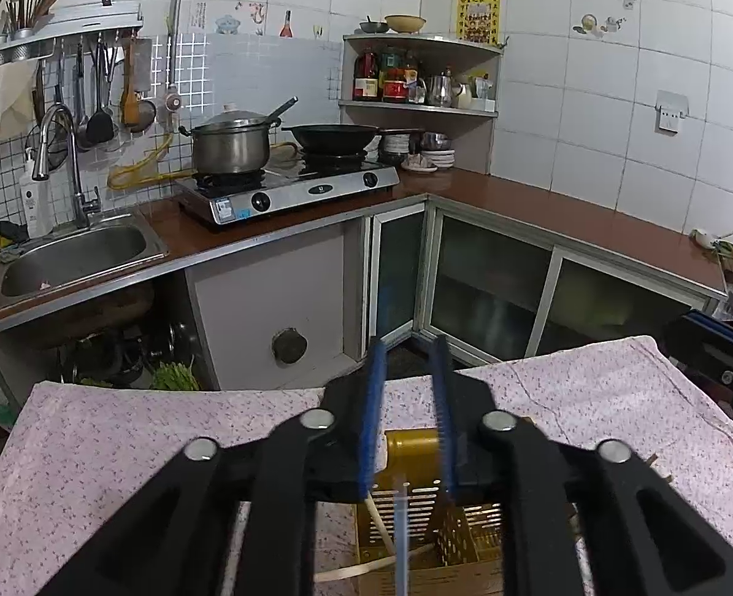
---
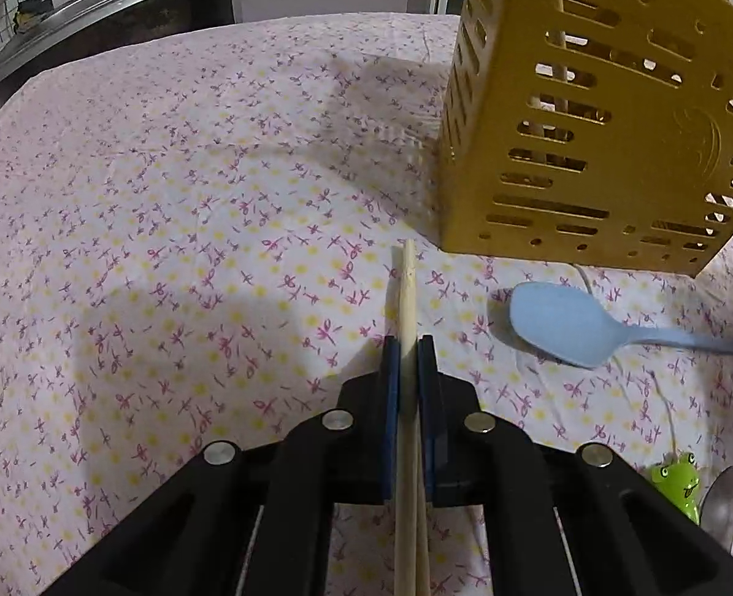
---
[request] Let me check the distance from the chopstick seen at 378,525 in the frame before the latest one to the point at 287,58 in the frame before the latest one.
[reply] about 161.7 centimetres
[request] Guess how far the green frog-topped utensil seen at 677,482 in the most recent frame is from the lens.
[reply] about 9.2 centimetres
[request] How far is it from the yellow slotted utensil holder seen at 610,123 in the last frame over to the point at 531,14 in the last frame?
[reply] about 4.6 centimetres
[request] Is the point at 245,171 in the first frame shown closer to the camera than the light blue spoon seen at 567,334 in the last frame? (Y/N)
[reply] N
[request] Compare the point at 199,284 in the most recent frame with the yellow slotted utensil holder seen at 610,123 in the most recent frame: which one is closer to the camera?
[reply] the yellow slotted utensil holder seen at 610,123 in the most recent frame
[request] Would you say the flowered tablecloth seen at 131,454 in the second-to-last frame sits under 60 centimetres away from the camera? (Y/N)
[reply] Y
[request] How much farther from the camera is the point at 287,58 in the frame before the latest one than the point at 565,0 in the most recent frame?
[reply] 126.4 centimetres
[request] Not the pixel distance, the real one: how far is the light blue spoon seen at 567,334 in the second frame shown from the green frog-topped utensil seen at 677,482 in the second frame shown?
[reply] about 7.9 centimetres
